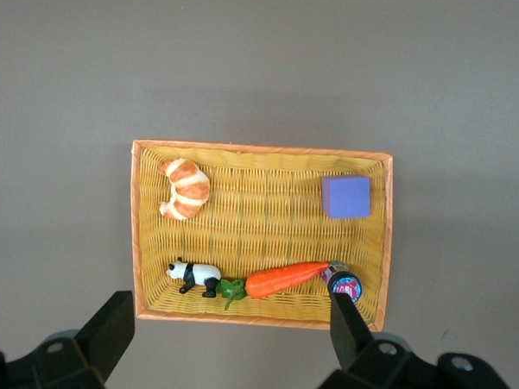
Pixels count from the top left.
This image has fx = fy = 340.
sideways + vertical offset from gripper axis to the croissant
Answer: left 8.7 cm, up 2.3 cm
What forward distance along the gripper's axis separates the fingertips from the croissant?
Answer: 35.6 cm
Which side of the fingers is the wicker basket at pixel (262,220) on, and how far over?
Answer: right 2.6 cm
